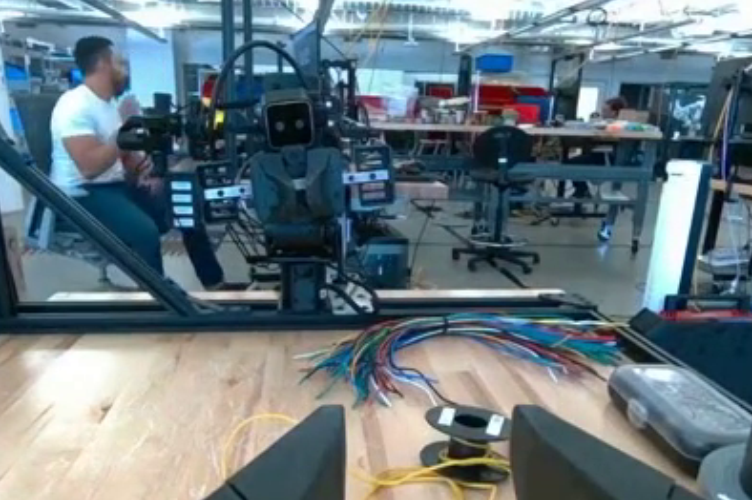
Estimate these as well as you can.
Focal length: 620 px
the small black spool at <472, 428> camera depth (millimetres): 437
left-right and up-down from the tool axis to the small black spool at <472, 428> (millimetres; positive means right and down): 58, 162
